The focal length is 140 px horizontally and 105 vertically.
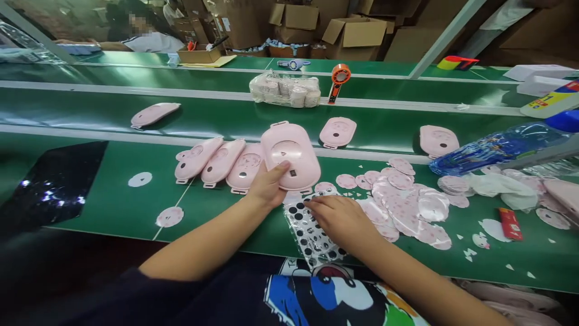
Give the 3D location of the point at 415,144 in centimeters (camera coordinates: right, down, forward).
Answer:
(39.4, -8.0, 44.5)

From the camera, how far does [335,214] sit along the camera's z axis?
0.225 m

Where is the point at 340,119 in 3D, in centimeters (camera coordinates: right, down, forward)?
(16.8, -18.8, 46.3)

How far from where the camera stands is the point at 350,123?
1.496 feet

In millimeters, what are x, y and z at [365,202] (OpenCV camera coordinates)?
(169, 116, 315)

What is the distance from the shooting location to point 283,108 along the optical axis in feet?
1.924

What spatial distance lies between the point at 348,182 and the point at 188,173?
1.264ft

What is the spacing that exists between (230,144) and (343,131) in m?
0.331

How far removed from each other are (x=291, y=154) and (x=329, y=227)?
6.61 inches

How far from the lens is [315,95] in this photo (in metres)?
0.515

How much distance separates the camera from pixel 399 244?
0.883ft

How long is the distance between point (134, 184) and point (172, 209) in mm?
158

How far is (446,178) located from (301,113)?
20.82 inches

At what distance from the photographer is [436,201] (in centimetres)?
32.0

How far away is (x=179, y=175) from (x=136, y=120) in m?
0.380

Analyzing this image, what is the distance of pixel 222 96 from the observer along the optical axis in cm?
61.3

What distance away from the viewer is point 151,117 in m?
0.495

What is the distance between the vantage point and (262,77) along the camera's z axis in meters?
0.516
